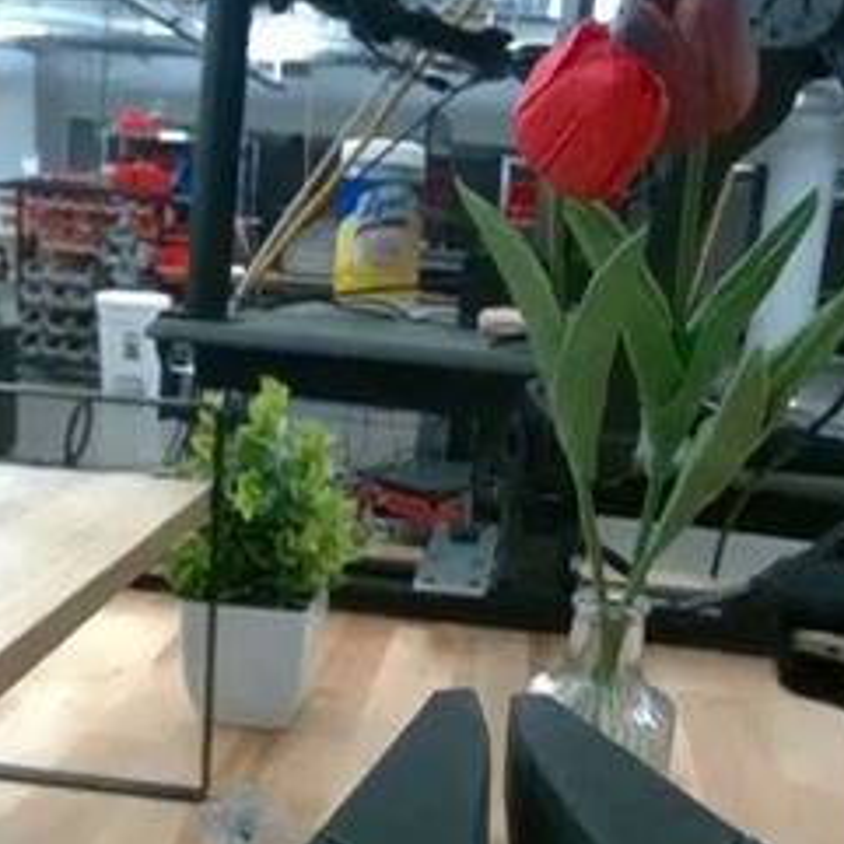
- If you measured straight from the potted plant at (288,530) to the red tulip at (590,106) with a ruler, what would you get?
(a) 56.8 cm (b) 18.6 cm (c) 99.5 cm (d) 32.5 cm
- d
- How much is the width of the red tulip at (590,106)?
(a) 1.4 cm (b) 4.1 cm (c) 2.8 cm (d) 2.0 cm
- b
